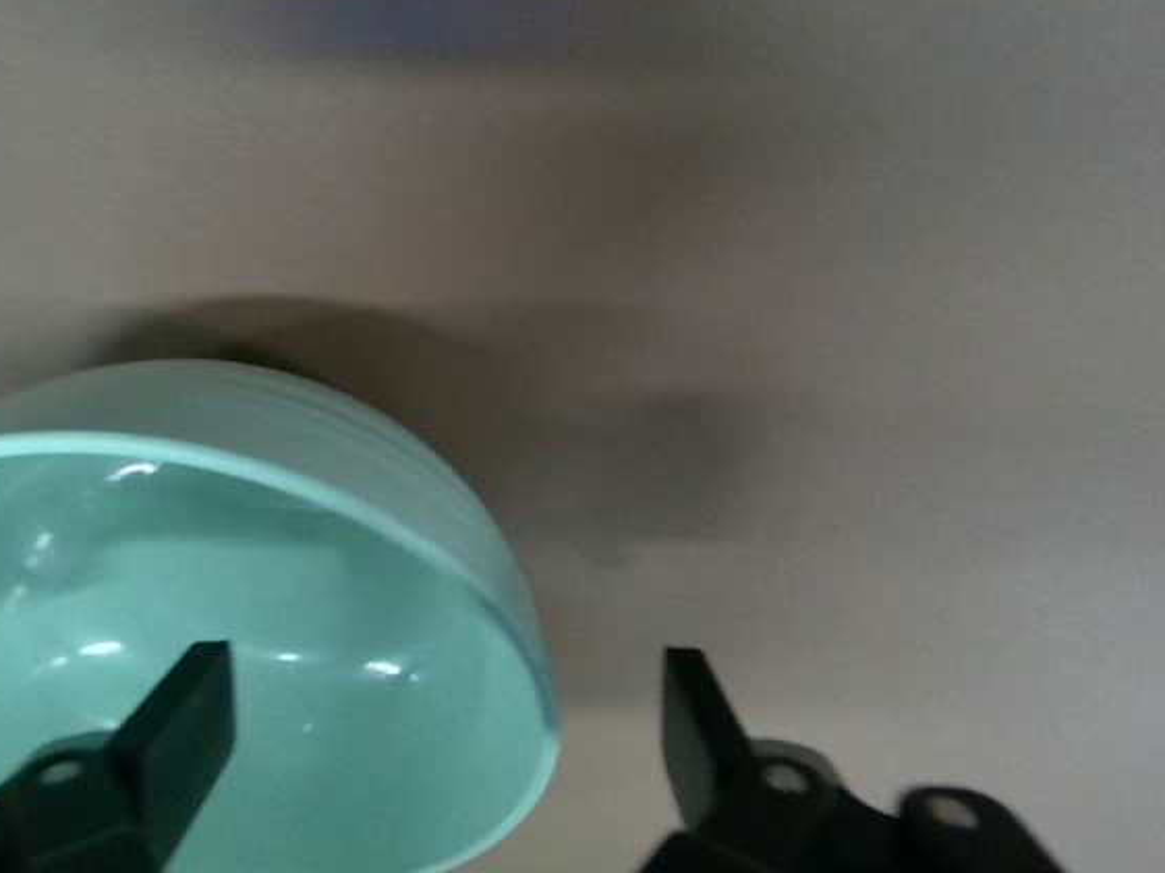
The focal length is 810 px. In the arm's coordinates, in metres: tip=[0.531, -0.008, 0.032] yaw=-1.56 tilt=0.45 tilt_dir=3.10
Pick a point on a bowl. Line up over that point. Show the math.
Bowl: pixel (121, 515)
Spot straight below the gripper: (460, 588)
Offset right in the image ≈ -0.078 m
Offset up in the image ≈ 0.014 m
Image right, in the arm's axes = (cos(yaw), sin(yaw)) = (cos(-1.56), sin(-1.56)) = (0.011, -1.000)
Image up, in the arm's axes = (-sin(yaw), cos(yaw)) = (1.000, 0.011)
Move = offset right · image right + offset up · image up = -0.078 · (0.011, -1.000) + 0.014 · (1.000, 0.011) = (0.013, 0.078) m
New position = tip + move = (0.531, -0.008) + (0.013, 0.078) = (0.544, 0.070) m
Distance to move = √(0.013² + 0.078²) = 0.079 m
Lined up to begin with (within 0.02 m)? 0.079 ≥ 0.02, so no
